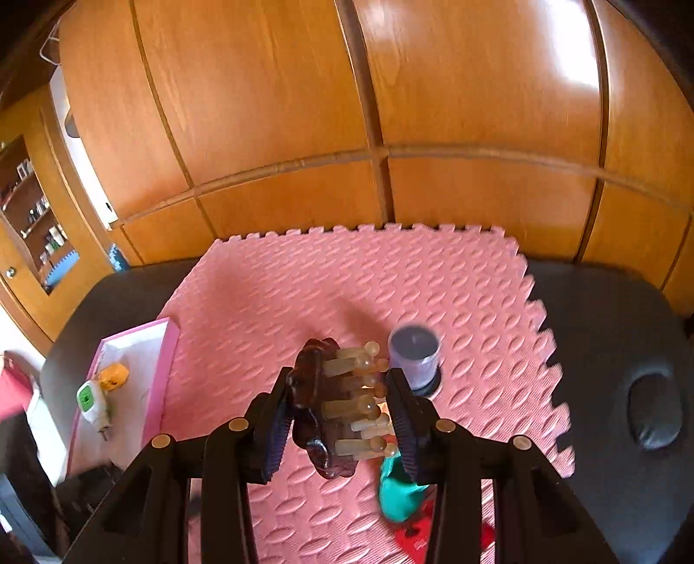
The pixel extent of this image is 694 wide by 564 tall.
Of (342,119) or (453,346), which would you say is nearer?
(453,346)

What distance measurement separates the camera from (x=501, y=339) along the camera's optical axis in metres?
0.25

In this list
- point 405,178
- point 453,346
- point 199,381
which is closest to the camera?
point 453,346

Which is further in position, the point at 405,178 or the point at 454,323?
the point at 405,178

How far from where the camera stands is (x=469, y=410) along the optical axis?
20.9 cm

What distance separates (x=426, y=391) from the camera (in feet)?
0.73

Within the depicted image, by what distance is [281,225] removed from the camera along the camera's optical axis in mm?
490

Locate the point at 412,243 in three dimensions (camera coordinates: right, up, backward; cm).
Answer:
(10.8, 9.1, -39.1)

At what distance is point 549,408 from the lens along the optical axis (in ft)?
0.60

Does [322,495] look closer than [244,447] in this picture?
No

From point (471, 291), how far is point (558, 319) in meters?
0.13

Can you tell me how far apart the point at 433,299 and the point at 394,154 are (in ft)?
0.73

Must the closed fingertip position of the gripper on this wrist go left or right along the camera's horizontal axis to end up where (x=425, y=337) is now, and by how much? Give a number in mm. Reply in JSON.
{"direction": "right", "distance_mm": 65}

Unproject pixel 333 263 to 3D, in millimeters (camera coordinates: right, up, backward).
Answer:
(-12, 58, -392)

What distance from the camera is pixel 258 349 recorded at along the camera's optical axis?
0.30m

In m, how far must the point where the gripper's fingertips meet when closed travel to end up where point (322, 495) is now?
0.14

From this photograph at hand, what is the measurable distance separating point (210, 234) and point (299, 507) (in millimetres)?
562

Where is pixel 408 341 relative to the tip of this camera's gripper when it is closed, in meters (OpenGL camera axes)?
(0.052, 0.006, -0.076)

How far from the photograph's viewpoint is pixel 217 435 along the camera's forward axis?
68 millimetres

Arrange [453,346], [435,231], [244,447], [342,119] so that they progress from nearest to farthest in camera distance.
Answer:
[244,447], [453,346], [342,119], [435,231]

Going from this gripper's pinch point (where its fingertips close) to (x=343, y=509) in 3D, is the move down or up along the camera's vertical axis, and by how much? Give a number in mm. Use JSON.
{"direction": "down", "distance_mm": 133}

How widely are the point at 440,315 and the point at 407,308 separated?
0.132 ft

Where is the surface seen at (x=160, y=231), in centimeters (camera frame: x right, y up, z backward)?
(-47.9, 18.8, -56.9)

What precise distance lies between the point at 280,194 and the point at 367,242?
0.592 ft

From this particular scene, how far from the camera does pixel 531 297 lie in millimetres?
284

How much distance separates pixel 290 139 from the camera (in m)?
0.36

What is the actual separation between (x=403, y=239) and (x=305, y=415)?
0.35 meters
